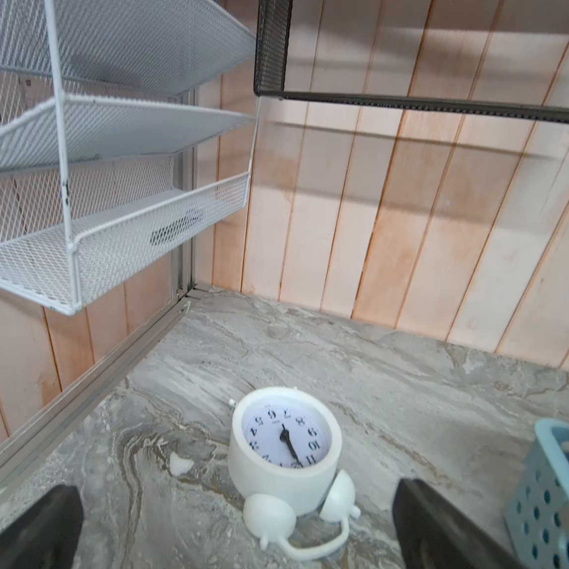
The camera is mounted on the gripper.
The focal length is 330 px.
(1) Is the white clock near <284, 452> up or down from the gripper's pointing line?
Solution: down
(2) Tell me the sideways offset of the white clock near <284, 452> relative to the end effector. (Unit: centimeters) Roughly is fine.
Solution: 4 cm to the right
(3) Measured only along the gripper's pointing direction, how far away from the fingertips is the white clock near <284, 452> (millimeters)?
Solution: about 118 mm
